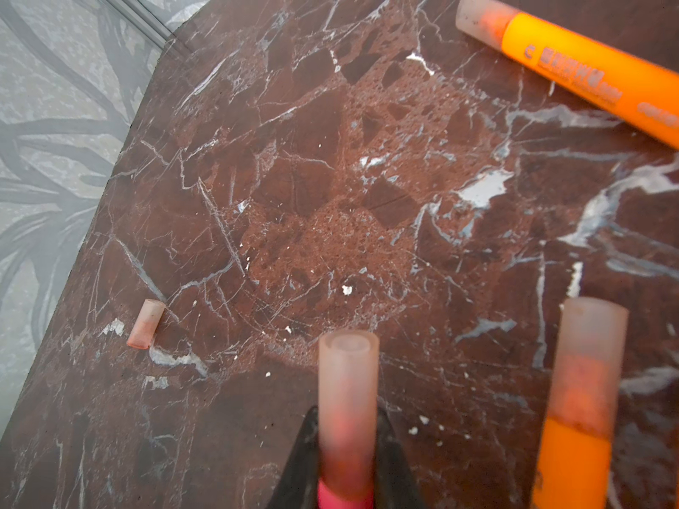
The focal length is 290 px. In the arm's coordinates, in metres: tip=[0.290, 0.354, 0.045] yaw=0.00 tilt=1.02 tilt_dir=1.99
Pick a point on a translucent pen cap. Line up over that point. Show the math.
Translucent pen cap: pixel (586, 373)
Where the gripper would land: (385, 413)
Offset right in the picture ~ 0.070 m
Offset up in the picture ~ 0.012 m
Picture right, in the arm's axes = (cos(yaw), sin(yaw)) = (cos(0.00), sin(0.00)) = (1.000, 0.000)
Picture up, in the arm's axes = (-sin(yaw), cos(yaw)) = (0.000, 1.000)
Move = offset right * picture right + offset up * picture up = 0.070 * (1.000, 0.000) + 0.012 * (0.000, 1.000) = (0.070, 0.012) m
New position = tip + move = (0.290, 0.354) + (0.070, 0.012) = (0.360, 0.366) m
Distance to move = sqrt(0.070**2 + 0.012**2) = 0.071 m
Already lined up (within 0.02 m)? 0.071 >= 0.02, so no
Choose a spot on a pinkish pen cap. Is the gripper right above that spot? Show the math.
Pinkish pen cap: pixel (153, 308)
Where the gripper would land: (385, 413)
Offset right in the picture ~ -0.197 m
Offset up in the picture ~ 0.070 m
Picture right, in the arm's axes = (cos(yaw), sin(yaw)) = (cos(0.00), sin(0.00)) = (1.000, 0.000)
Picture up, in the arm's axes = (-sin(yaw), cos(yaw)) = (0.000, 1.000)
Move = offset right * picture right + offset up * picture up = -0.197 * (1.000, 0.000) + 0.070 * (0.000, 1.000) = (-0.197, 0.070) m
New position = tip + move = (0.290, 0.354) + (-0.197, 0.070) = (0.093, 0.424) m
Distance to move = sqrt((-0.197)**2 + 0.070**2) = 0.209 m
Lined up (within 0.02 m)? 0.209 >= 0.02, so no
